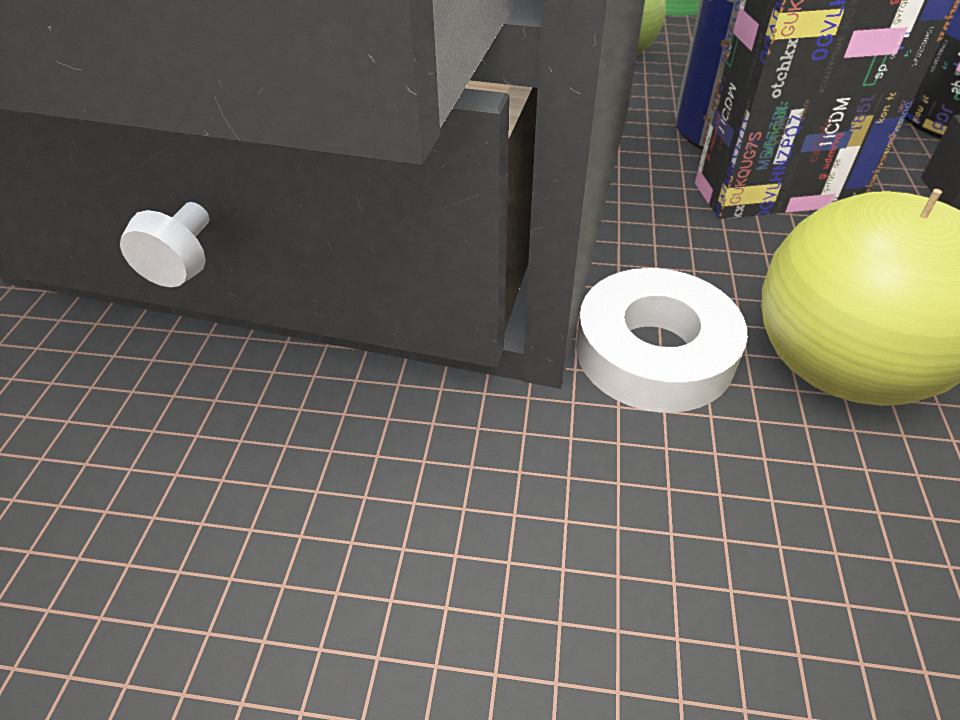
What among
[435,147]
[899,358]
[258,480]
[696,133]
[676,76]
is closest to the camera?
[435,147]

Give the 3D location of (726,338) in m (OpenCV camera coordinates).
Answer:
(0.101, -0.009, 0.277)

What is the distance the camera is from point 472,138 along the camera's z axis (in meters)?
0.198

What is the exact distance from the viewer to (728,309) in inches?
11.39

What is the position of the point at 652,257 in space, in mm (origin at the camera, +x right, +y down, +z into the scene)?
(88, -52, 344)

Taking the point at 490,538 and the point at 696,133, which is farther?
the point at 696,133

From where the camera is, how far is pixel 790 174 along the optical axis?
35.0 cm

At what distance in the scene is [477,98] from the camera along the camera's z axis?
0.640ft

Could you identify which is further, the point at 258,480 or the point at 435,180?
the point at 258,480

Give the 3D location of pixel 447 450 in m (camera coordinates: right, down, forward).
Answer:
(-0.013, 0.035, 0.264)

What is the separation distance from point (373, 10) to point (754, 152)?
0.276m

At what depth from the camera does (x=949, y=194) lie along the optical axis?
1.197 feet

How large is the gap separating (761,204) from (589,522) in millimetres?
216

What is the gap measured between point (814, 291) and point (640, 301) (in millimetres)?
74

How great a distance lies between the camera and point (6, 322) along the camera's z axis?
316mm

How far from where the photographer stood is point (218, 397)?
0.284 meters

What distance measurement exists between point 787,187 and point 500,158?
221 mm

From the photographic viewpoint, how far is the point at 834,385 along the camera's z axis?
25.3cm

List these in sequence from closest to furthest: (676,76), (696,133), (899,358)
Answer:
(899,358), (696,133), (676,76)

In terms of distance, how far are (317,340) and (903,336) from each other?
0.229 metres

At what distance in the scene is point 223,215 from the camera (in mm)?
247

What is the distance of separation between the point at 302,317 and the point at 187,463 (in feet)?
0.236
